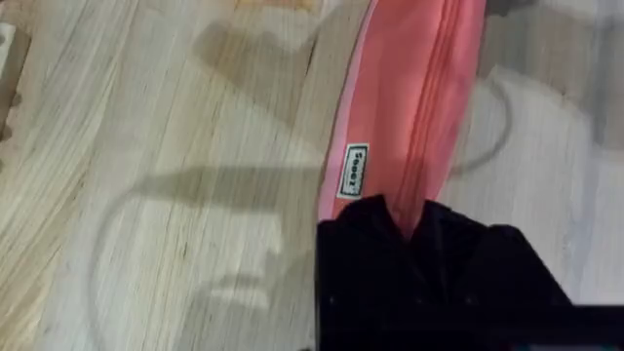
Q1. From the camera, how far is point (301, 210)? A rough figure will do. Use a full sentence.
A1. Point (301, 210) has a depth from the camera of 26 centimeters.

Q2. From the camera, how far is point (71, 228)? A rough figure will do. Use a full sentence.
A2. Point (71, 228) has a depth from the camera of 25 centimeters.

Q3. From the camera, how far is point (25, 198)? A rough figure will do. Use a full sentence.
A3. Point (25, 198) has a depth from the camera of 25 centimeters.

